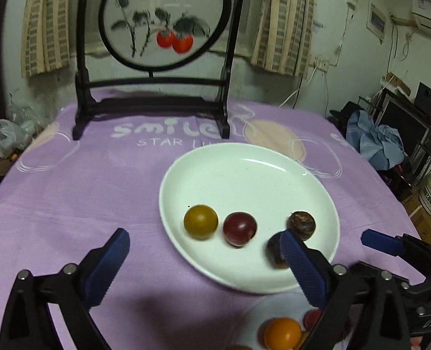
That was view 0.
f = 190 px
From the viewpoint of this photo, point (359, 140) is 87.0 cm away.
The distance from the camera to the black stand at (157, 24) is 28.5 cm.
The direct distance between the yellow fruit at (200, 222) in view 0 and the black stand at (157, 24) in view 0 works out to 37.6 cm.
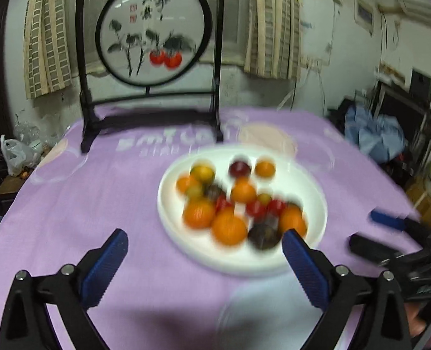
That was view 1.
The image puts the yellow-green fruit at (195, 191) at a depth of 27.1 cm.
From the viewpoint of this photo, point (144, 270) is 19.6 cm away.
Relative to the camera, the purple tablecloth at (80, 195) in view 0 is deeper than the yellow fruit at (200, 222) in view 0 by 3.0 cm.
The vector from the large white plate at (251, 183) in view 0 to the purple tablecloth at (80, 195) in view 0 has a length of 26.5 cm.
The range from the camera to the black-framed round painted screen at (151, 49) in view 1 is 34.6 cm.
